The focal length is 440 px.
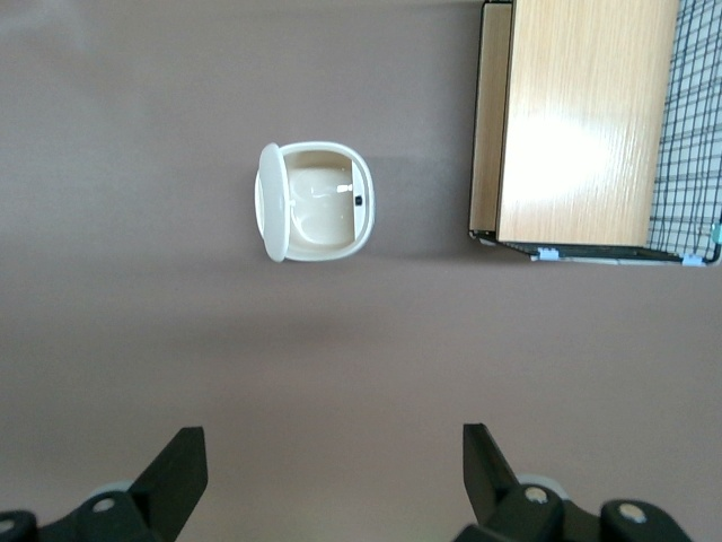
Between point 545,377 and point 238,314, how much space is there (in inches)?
18.25

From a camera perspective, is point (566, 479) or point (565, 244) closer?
point (565, 244)

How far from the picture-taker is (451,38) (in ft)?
1.880

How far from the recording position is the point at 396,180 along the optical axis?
604mm

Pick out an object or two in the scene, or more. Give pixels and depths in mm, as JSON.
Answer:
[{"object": "trash can", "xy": [318, 201], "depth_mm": 606}, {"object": "lid", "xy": [270, 201], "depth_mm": 468}]

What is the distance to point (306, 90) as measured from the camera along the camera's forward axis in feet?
1.932

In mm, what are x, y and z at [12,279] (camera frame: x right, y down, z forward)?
(-527, 11, 642)

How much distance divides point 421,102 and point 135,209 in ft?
1.412

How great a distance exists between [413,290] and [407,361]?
0.353 feet

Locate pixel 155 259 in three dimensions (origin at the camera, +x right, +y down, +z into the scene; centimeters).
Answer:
(-30.8, -1.9, 63.1)

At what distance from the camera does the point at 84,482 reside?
27.20 inches

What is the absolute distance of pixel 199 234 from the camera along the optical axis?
2.047ft

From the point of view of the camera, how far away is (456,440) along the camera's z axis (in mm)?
661

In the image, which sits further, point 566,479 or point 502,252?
point 566,479

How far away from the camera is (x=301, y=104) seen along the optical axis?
1.941 ft

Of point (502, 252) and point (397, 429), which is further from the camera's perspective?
point (397, 429)

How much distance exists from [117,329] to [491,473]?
0.678 metres

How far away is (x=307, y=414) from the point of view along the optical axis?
2.171 feet
